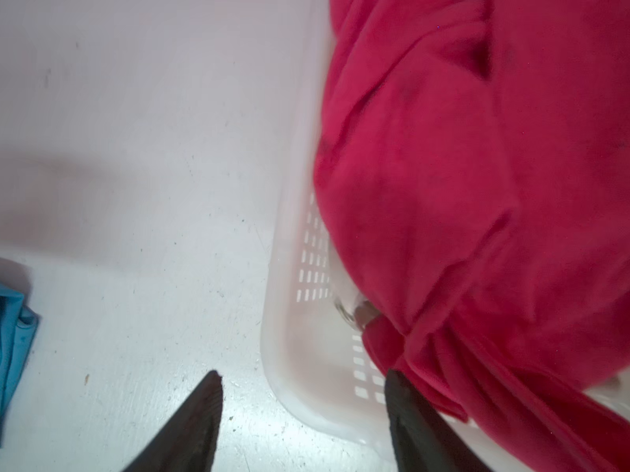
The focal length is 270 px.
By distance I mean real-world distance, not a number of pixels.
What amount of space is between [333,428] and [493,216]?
113 mm

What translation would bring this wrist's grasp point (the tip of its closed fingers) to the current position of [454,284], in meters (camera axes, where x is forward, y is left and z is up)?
(0.026, -0.067, 0.030)

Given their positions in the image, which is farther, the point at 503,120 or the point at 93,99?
the point at 93,99

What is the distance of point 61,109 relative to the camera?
0.933 ft

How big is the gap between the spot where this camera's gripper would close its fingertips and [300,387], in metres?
0.041

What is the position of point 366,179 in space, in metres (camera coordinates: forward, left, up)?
(0.130, -0.025, 0.026)

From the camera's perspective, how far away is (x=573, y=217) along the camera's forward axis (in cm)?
11.8

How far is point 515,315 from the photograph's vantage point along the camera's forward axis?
131 millimetres

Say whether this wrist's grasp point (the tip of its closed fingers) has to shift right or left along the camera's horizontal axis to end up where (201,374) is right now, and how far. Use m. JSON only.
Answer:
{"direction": "left", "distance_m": 0.098}

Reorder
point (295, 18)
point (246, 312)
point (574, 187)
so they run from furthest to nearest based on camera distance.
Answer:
point (295, 18)
point (246, 312)
point (574, 187)

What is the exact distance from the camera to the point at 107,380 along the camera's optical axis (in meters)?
0.243

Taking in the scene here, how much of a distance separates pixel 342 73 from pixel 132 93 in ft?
0.895

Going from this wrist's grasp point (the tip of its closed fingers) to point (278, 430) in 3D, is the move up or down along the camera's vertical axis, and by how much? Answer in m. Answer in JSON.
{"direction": "down", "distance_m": 0.105}

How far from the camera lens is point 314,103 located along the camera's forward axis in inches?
5.53

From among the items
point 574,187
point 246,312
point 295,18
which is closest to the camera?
point 574,187

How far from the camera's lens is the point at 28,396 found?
0.814 ft

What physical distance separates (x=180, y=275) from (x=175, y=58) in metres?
0.219

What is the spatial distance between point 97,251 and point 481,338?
329 millimetres

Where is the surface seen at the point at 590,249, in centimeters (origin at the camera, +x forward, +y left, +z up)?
(12.0, -11.8, -0.5)

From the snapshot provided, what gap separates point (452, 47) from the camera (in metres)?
0.124

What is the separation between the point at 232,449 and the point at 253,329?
3.77 inches

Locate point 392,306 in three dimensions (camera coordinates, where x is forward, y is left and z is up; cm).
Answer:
(13.6, -3.9, -3.4)

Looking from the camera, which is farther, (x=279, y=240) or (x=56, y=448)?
(x=56, y=448)

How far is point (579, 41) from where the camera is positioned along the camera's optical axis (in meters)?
0.116

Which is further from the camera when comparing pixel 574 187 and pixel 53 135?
pixel 53 135

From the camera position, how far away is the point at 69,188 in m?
0.271

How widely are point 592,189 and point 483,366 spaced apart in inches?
3.34
